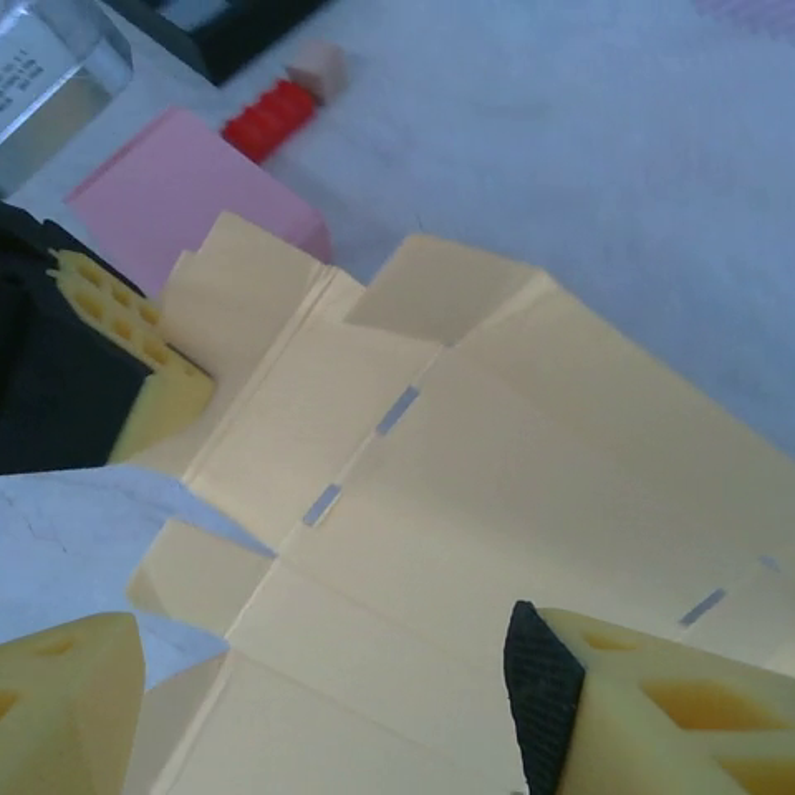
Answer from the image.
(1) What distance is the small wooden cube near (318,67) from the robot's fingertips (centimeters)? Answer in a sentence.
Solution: From the end effector fingertips to the small wooden cube near (318,67) it is 44.8 cm.
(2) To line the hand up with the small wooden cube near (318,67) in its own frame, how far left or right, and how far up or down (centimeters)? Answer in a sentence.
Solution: To center the small wooden cube near (318,67) on the tool axis, the gripper moves 0.2 cm to the left and 8.1 cm up.
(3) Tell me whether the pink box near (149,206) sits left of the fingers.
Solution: yes
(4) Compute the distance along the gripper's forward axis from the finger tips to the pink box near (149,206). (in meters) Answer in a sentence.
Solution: Depth-wise, along the approach, the pink box near (149,206) lies in front of the fingers by 0.353 m.
